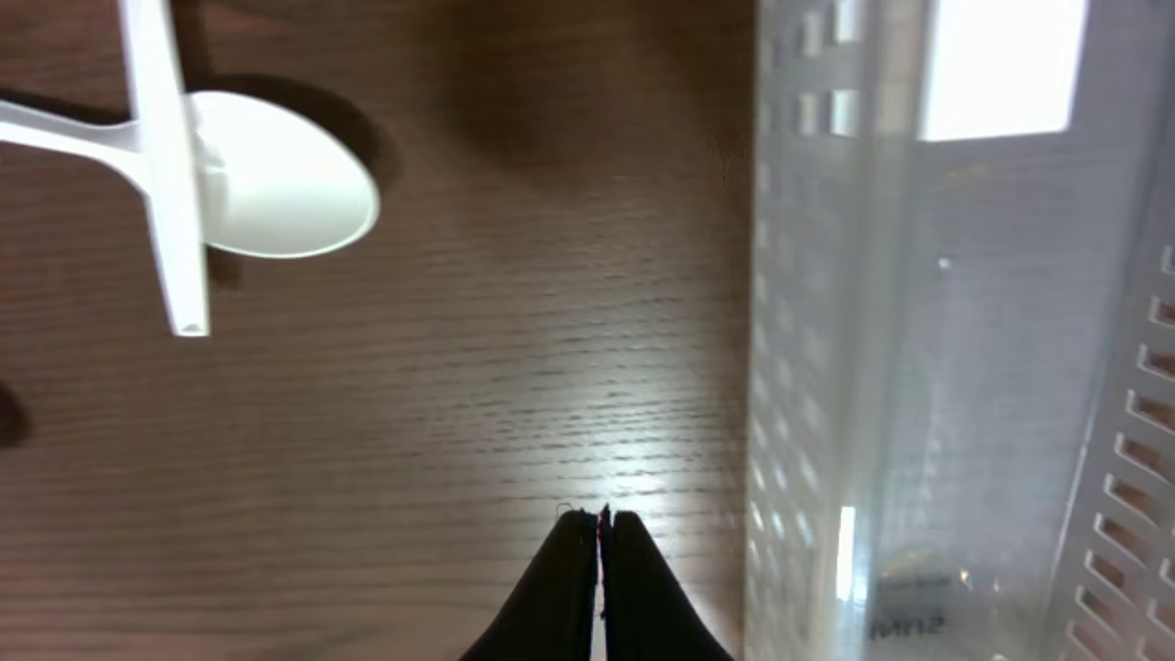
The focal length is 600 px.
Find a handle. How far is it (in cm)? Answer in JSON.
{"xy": [149, 37], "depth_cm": 13.5}
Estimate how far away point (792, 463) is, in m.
0.185
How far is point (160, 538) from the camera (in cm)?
18.7
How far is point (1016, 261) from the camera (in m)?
0.165
